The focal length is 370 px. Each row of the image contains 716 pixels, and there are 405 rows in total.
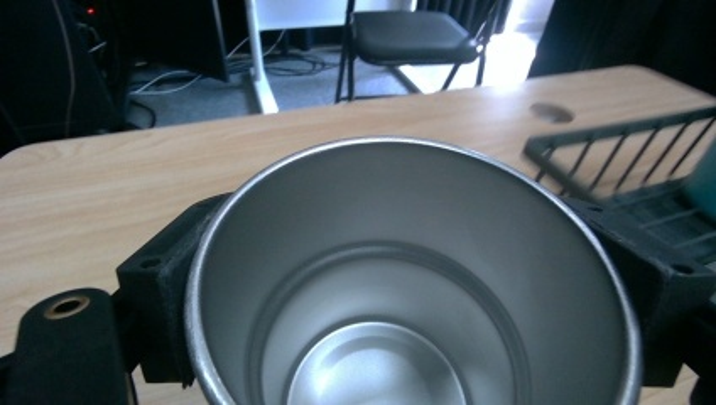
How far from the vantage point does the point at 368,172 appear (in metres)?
0.084

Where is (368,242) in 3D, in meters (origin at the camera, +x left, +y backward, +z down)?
(-0.003, -0.092, 0.010)

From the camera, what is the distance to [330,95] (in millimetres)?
1715

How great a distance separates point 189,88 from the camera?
1700 millimetres

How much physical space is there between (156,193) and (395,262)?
10.41 inches

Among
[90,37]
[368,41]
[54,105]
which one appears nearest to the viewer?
[368,41]

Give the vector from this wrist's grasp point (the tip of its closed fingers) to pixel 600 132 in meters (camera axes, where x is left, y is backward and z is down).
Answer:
(-0.126, -0.091, -0.047)

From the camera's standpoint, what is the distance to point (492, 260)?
0.084m

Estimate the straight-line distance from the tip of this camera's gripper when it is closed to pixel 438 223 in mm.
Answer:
28

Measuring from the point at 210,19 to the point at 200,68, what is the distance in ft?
0.810

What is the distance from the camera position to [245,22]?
172.5 centimetres

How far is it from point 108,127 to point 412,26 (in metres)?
1.085

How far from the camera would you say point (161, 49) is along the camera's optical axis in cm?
158.8

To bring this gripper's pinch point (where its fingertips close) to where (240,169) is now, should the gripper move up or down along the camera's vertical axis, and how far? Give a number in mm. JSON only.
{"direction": "up", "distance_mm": 37}

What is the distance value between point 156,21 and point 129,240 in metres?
1.616

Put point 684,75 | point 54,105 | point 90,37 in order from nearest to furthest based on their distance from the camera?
point 54,105 → point 684,75 → point 90,37

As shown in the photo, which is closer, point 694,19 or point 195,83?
point 694,19

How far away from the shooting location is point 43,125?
3.729 ft

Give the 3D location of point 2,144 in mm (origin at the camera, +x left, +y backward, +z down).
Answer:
(1078, -1105, -178)

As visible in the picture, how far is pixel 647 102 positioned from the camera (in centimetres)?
46.6

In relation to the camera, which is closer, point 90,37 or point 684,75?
point 684,75

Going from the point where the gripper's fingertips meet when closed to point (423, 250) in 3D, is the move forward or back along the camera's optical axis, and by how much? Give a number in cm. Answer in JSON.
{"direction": "back", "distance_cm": 2.2}

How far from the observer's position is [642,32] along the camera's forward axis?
51.76 inches

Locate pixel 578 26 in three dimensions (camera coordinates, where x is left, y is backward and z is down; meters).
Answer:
(-0.822, -1.358, -0.661)

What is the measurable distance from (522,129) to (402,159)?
0.365 meters

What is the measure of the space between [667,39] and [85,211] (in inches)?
67.33

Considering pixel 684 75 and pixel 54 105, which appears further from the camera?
pixel 684 75
